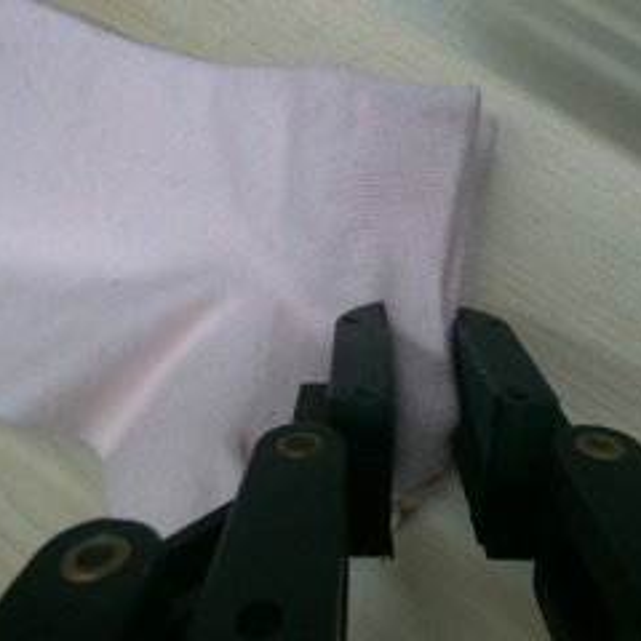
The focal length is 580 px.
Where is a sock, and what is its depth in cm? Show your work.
Pixel: (134, 268)
Edge pixels: (97, 451), (151, 49)
Apparent span = √((151 − 97)² + (451 − 49)²) = 406 px
Real span ≈ 7.4 cm
Depth = focal length × real span ÷ apparent span = 580 × 7.4 ÷ 406 = 10.6 cm
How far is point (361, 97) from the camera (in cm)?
9.3
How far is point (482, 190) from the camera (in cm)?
11.2
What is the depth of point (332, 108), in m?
0.095
